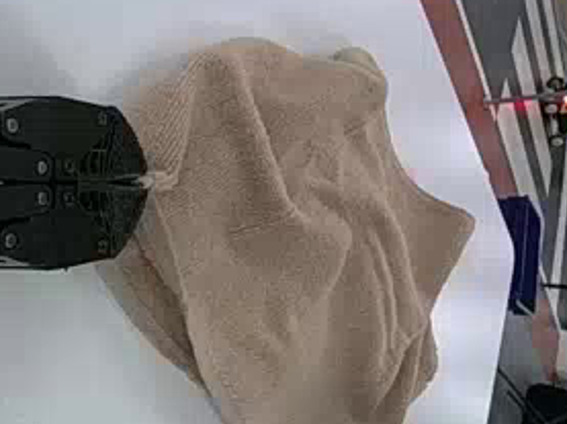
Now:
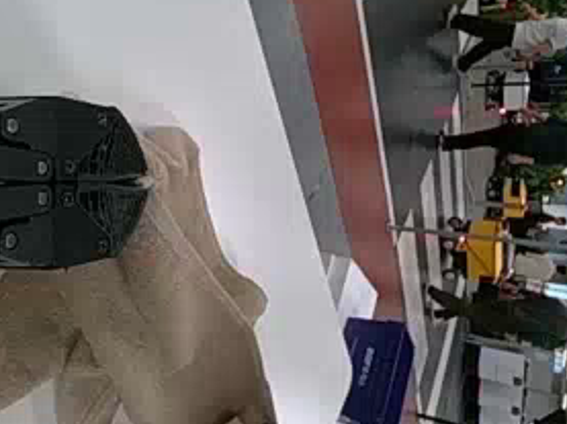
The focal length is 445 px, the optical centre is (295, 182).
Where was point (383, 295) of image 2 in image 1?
[494, 175]
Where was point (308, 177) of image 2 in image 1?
hidden
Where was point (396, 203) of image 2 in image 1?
[488, 76]
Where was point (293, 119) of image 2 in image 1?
hidden
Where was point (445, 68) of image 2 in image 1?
out of view
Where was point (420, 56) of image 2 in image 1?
out of view
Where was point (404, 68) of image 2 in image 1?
out of view
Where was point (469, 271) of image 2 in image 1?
out of view
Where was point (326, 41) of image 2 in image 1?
out of view
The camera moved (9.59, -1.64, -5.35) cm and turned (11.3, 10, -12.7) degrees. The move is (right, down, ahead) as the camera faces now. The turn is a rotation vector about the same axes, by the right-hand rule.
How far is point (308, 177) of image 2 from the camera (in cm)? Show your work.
Match in image 1: hidden, so can't triangulate
Depth: about 242.2 cm
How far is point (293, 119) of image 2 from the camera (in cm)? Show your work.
Match in image 1: hidden, so can't triangulate
Depth: about 225.3 cm
